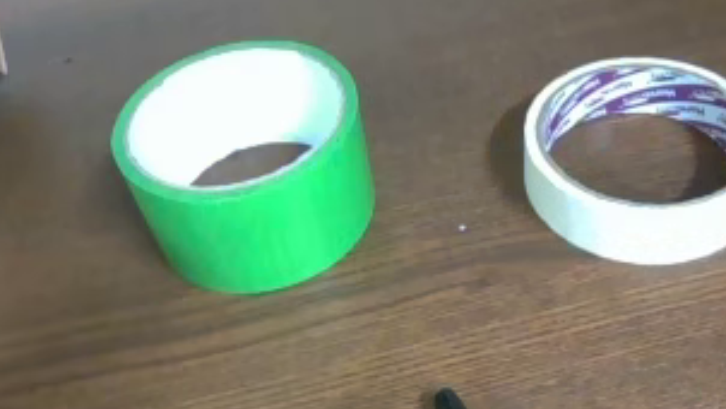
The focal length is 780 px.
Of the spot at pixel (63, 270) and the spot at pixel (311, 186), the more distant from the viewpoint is the spot at pixel (63, 270).
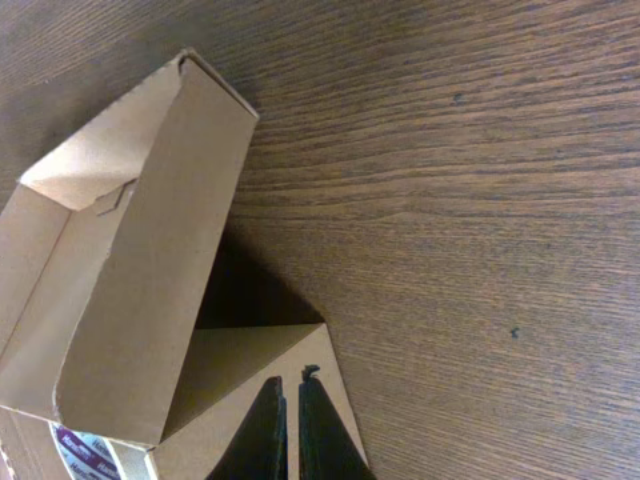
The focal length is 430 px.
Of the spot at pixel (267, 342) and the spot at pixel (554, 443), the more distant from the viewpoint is the spot at pixel (267, 342).
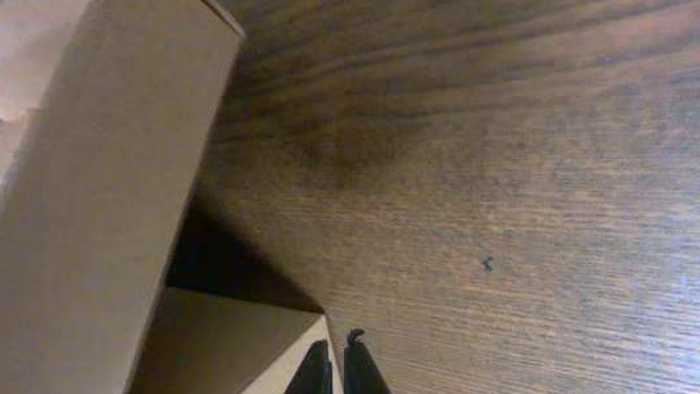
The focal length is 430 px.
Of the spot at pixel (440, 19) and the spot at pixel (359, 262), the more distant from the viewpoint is the spot at pixel (359, 262).
